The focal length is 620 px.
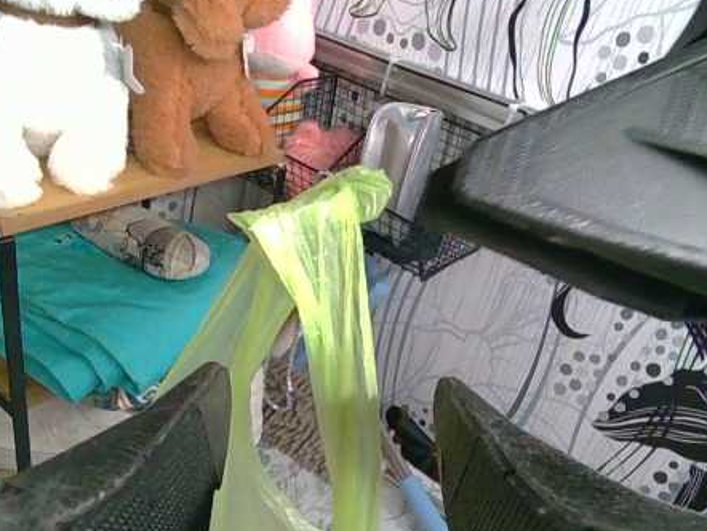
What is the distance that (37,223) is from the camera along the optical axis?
433 mm

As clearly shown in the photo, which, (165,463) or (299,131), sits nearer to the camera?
(165,463)

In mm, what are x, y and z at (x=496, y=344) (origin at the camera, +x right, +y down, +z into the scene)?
(177, 99, 770)

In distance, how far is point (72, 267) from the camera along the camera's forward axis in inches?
21.79

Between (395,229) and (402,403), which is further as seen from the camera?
(402,403)

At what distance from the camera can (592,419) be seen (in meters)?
0.713

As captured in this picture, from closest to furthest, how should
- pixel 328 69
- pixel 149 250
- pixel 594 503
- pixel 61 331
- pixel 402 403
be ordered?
pixel 594 503, pixel 61 331, pixel 149 250, pixel 328 69, pixel 402 403

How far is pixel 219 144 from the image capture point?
597 millimetres

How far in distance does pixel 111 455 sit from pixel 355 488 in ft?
0.200

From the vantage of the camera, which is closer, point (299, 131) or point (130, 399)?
point (130, 399)

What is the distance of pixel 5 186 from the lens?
42.0 centimetres

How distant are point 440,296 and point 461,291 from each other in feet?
0.106

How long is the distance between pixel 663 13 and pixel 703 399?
37.3cm

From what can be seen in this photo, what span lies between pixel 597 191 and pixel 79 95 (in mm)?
429

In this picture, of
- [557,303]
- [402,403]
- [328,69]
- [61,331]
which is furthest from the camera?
[402,403]

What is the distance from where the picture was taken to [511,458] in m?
0.092

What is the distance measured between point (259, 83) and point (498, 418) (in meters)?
0.667

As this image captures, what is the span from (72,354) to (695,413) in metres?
0.607

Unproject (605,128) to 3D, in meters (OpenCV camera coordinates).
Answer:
(0.045, -0.024, 0.113)

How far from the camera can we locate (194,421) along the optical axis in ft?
0.361

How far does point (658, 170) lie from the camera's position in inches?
4.40

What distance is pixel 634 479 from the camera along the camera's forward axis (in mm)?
699

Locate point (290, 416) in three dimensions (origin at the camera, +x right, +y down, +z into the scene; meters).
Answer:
(-0.080, 0.191, 0.774)
